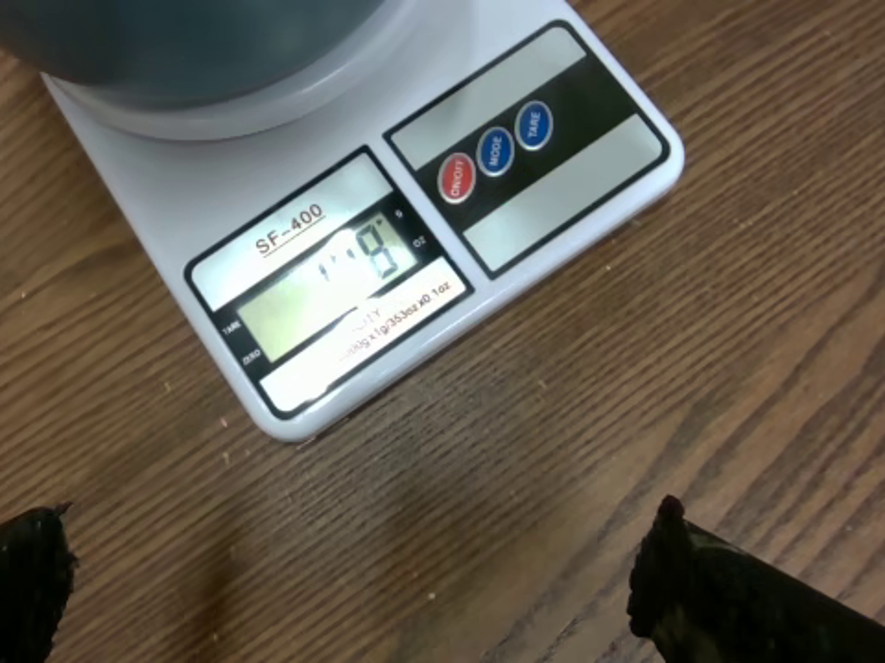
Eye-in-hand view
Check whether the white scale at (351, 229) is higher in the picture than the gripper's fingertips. Yes.
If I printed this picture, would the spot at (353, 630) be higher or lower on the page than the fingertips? In the picture, the spot at (353, 630) appears lower than the fingertips.
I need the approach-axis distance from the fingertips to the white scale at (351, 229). Estimated 10.3 cm.
